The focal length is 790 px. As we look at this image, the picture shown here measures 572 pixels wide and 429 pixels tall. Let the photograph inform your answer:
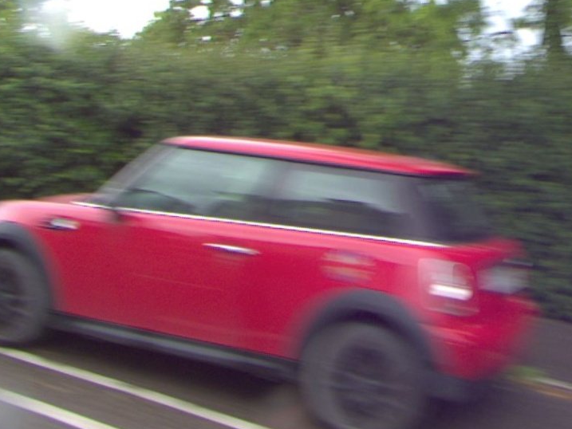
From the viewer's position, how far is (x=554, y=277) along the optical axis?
7.20 m

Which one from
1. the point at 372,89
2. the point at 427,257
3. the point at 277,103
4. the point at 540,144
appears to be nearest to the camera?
the point at 427,257

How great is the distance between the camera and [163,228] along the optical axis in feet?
15.3

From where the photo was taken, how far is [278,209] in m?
4.41

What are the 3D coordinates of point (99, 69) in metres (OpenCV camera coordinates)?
(-2.23, -1.72, 10.21)

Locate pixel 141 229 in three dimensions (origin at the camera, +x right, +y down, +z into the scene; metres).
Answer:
(-0.79, 0.08, 4.73)

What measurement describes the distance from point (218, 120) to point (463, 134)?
3.04 m

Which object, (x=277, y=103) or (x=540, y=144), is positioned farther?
(x=277, y=103)

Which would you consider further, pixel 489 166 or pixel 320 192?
pixel 489 166

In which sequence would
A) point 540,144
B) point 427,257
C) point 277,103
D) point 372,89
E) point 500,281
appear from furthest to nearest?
point 277,103, point 372,89, point 540,144, point 500,281, point 427,257

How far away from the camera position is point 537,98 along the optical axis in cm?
730

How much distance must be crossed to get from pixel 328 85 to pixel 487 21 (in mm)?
5004

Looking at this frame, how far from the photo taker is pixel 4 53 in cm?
1090

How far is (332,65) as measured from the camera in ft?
29.1

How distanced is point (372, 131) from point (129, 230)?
3637 millimetres

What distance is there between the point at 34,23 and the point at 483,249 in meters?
9.76

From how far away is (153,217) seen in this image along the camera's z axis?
185 inches

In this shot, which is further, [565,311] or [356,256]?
[565,311]

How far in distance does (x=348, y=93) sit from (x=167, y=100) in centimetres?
241

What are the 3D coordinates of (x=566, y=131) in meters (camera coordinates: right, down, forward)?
(2.57, -0.72, 6.90)

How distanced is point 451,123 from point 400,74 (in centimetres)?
95

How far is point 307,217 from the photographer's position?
14.4ft

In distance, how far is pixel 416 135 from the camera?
7837 millimetres
